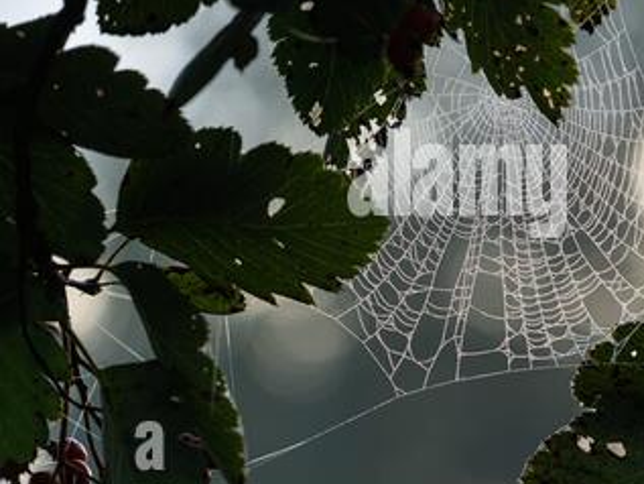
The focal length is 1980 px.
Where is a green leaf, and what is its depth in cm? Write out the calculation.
Position in the image: (248, 216)
Edge pixels: (122, 186), (378, 245)
Apparent size = √((378 − 122)² + (245 − 186)²) = 263 px
Real size ≈ 7.0 cm
Distance = focal length × real size ÷ apparent size = 1980 × 7.0 ÷ 263 = 52.7 cm
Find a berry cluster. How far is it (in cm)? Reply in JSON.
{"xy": [66, 470], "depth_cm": 60.1}
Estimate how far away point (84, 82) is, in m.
0.48
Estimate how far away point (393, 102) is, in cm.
65.4
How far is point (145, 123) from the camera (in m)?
0.49
